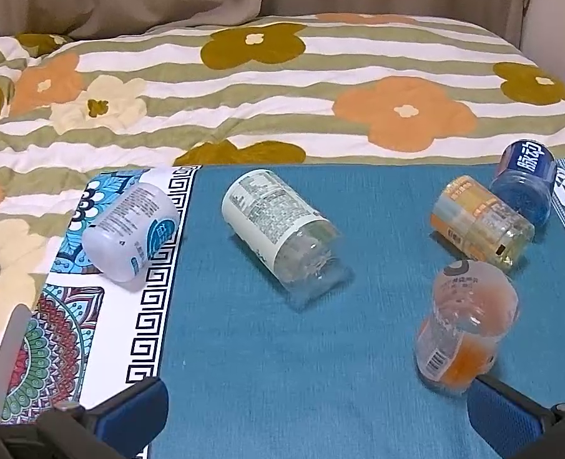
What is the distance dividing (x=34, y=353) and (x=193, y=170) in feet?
0.868

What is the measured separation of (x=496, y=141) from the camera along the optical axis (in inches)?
33.02

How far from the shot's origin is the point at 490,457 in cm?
27.4

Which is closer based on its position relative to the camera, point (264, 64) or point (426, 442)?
point (426, 442)

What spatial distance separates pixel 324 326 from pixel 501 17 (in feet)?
4.879

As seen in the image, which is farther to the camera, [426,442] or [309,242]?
[309,242]

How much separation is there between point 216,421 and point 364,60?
96.5 cm

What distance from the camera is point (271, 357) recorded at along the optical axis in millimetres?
347

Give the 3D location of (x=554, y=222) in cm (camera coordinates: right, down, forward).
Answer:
(28.7, -1.3, 43.4)

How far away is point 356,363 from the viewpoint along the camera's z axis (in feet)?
1.109

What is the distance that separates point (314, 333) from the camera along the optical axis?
359 millimetres

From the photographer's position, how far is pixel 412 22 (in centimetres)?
128.2

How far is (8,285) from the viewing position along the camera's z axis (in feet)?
2.126

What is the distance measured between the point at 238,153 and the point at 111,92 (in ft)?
1.484

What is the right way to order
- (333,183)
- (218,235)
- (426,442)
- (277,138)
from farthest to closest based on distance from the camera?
(277,138)
(333,183)
(218,235)
(426,442)

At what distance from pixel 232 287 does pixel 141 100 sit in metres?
0.785

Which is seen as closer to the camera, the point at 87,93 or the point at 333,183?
the point at 333,183

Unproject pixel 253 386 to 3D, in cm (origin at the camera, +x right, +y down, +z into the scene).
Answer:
(-2.3, 11.5, 33.0)

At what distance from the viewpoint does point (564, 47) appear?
114.9cm

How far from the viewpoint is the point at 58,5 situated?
4.412 feet

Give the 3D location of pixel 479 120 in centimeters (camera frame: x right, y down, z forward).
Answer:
(40.6, -23.4, 89.2)

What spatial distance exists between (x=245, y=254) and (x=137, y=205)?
107 millimetres

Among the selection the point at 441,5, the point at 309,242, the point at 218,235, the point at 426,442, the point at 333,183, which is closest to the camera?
the point at 426,442
